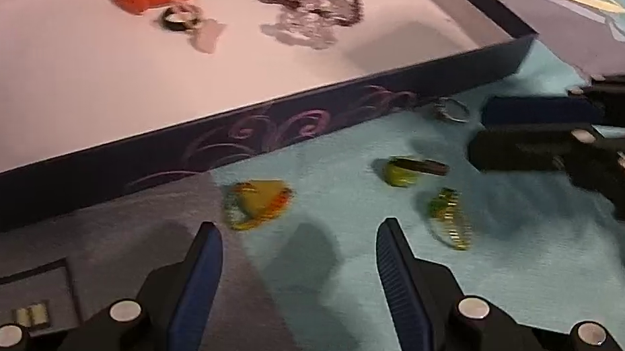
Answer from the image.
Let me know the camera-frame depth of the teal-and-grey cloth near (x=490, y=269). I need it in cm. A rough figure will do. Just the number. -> 14
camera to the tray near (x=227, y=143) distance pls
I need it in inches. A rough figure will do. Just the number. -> 6
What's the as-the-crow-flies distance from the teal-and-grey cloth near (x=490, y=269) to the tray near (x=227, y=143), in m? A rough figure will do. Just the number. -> 0.11
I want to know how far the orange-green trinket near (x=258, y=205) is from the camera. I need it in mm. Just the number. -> 144
